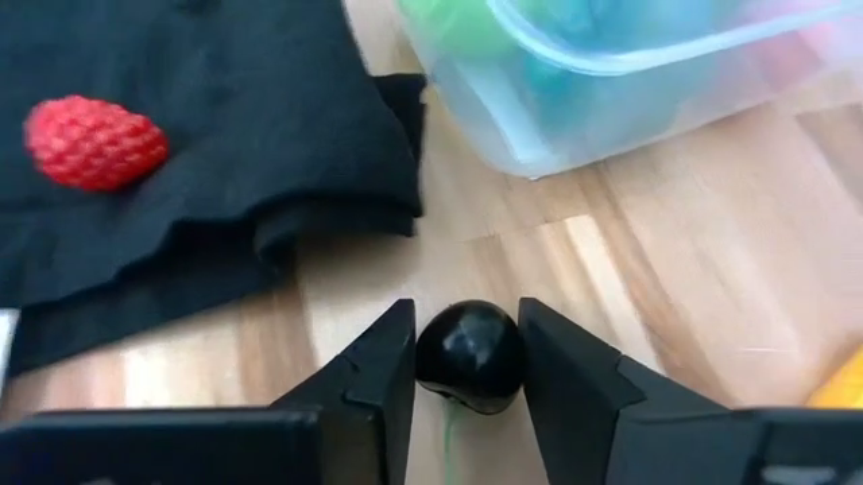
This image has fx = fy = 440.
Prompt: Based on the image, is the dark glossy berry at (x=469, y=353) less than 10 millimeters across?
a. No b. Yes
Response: a

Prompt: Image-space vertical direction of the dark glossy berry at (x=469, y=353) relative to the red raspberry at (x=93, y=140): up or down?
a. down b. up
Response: a

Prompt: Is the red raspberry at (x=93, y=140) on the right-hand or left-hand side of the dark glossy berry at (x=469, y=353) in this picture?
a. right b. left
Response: b

